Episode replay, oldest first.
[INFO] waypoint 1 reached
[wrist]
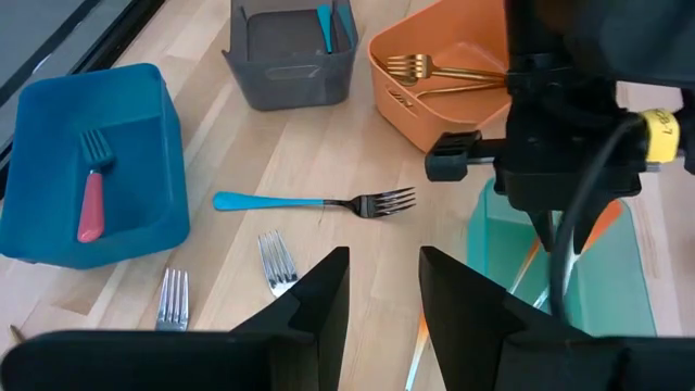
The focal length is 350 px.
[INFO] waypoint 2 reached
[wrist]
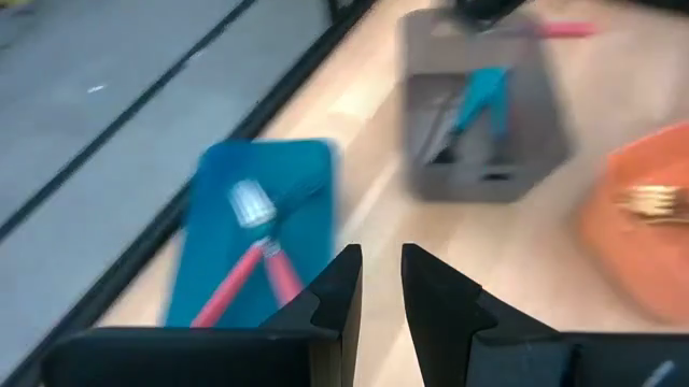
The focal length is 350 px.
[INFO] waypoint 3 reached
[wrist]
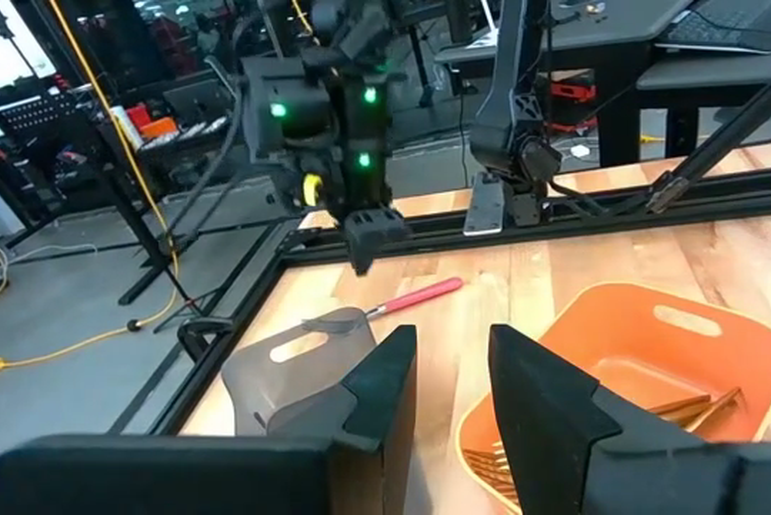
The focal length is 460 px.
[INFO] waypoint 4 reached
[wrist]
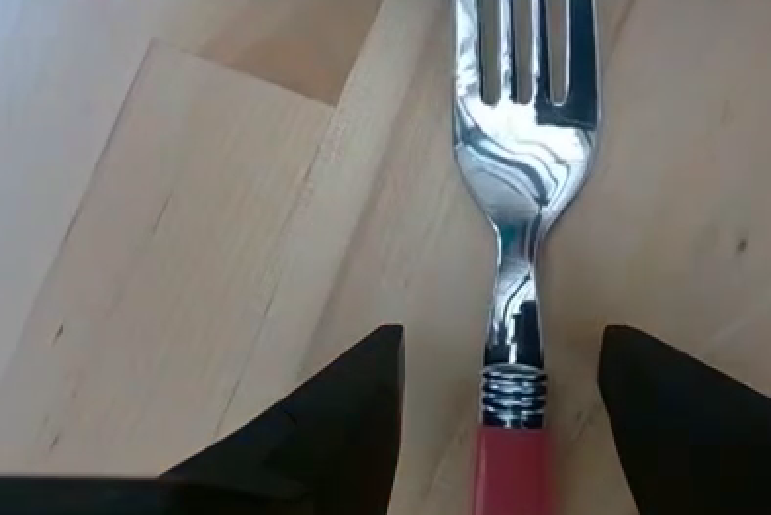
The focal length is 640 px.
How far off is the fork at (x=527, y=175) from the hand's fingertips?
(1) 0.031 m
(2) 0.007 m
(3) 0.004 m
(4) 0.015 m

(1)

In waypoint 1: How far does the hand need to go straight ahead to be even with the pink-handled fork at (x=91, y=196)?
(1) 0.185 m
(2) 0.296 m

(1)

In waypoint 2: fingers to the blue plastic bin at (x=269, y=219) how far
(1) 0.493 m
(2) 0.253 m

(2)

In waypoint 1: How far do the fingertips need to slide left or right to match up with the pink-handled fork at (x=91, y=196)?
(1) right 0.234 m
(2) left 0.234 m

(2)

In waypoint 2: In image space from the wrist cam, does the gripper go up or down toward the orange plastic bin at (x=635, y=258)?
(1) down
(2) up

(1)

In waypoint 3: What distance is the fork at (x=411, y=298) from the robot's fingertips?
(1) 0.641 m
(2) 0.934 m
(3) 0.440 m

(3)

